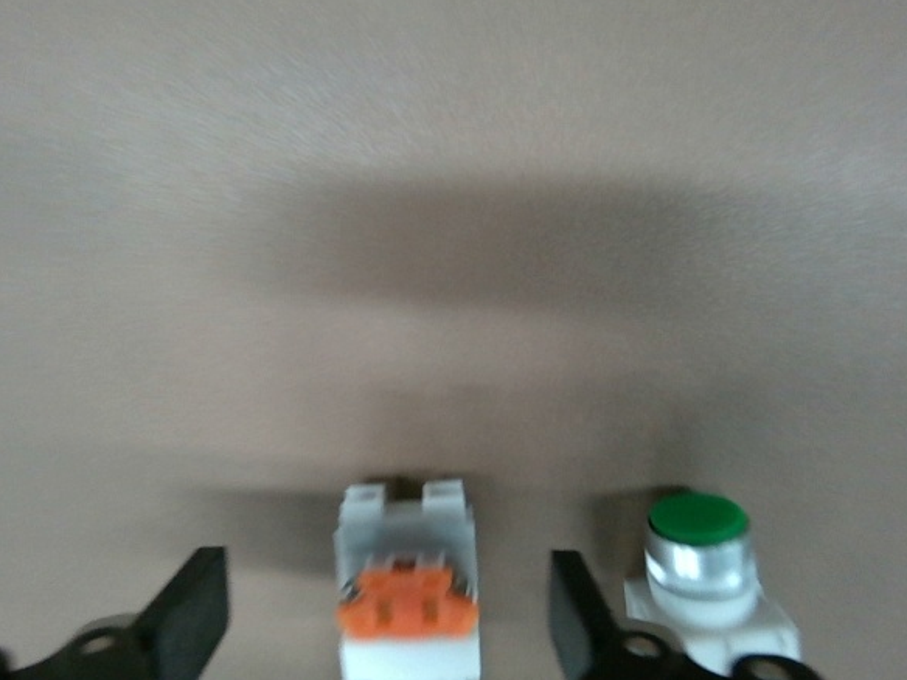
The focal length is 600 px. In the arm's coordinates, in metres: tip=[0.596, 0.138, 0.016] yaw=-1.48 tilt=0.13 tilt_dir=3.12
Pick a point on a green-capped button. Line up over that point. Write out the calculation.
Green-capped button: pixel (699, 559)
Going straight down, the gripper lands at: (388, 588)
Error right in the image: about 0.081 m
Error up in the image: about 0.011 m
Image right, in the arm's axes = (cos(yaw), sin(yaw)) = (cos(-1.48), sin(-1.48)) = (0.091, -0.996)
Image up, in the arm's axes = (-sin(yaw), cos(yaw)) = (0.996, 0.091)
Move = error right * image right + error up * image up = 0.081 * (0.091, -0.996) + 0.011 * (0.996, 0.091) = (0.018, -0.080) m
Target = tip + move = (0.596, 0.138) + (0.018, -0.080) = (0.614, 0.058) m
Distance to move = sqrt(0.018^2 + (-0.080)^2) = 0.082 m
Lined up already (within 0.02 m)? 0.082 >= 0.02, so no
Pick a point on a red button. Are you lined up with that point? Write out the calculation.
Red button: pixel (406, 604)
Going straight down, the gripper lands at: (388, 588)
Error right in the image: about 0.005 m
Error up in the image: about 0.001 m
Image right, in the arm's axes = (cos(yaw), sin(yaw)) = (cos(-1.48), sin(-1.48)) = (0.091, -0.996)
Image up, in the arm's axes = (-sin(yaw), cos(yaw)) = (0.996, 0.091)
Move = error right * image right + error up * image up = 0.005 * (0.091, -0.996) + 0.001 * (0.996, 0.091) = (0.001, -0.005) m
Target = tip + move = (0.596, 0.138) + (0.001, -0.005) = (0.597, 0.133) m
Distance to move = sqrt(0.001^2 + (-0.005)^2) = 0.005 m
Lined up (within 0.02 m)? 0.005 < 0.02, so yes
